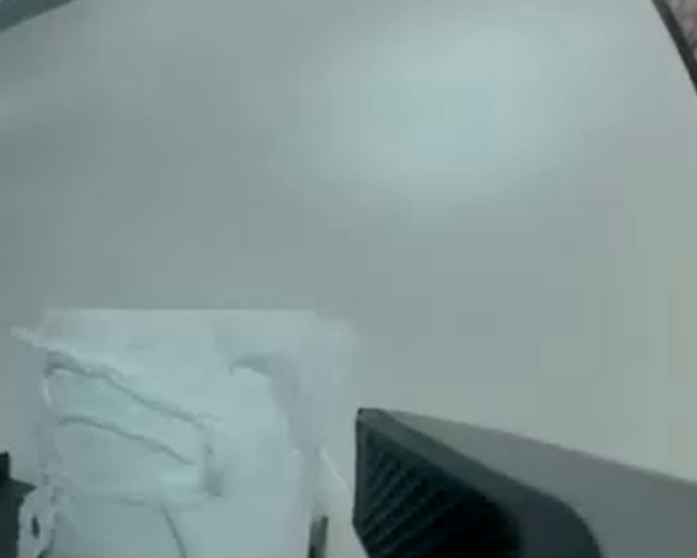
depth from camera for the spot at pixel column 367, row 188
Answer: 7.8 in
Find the depth of the spot at pixel column 28, row 249.
Answer: 7.5 in
What's the camera depth reading for the spot at pixel column 409, row 113?
Answer: 8.0 in
At what distance from the camera does the spot at pixel column 466, row 249 appear?
Answer: 7.6 in
For this image, determine the depth of the spot at pixel column 121, row 14.
Answer: 8.5 in
The spot at pixel column 460, row 121 is less than 4 in from camera, true? (Y/N)
Answer: N
the depth at the spot at pixel column 305, row 230?
Answer: 7.6 in
how far is it the spot at pixel column 409, row 113 to the spot at pixel column 466, row 249
Answer: 2.8 in
